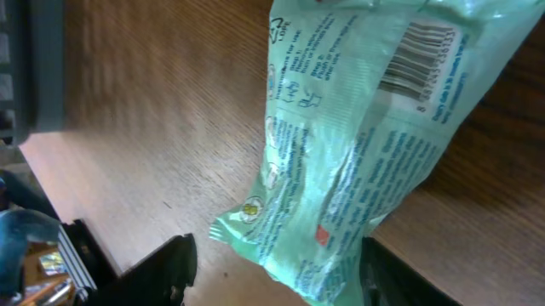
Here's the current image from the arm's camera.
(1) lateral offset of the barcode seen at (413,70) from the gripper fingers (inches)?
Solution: 1.5in right, roughly.
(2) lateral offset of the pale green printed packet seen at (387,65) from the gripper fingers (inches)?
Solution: 1.3in right, roughly.
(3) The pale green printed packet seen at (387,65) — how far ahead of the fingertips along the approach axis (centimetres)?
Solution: 0.6cm more.
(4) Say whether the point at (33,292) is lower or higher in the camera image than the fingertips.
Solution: In the camera image, the point at (33,292) appears lower than the fingertips.
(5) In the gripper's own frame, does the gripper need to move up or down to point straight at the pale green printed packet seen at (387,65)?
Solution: It's up.
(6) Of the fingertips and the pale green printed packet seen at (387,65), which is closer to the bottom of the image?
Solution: The fingertips are nearer the bottom of the image than the pale green printed packet seen at (387,65).
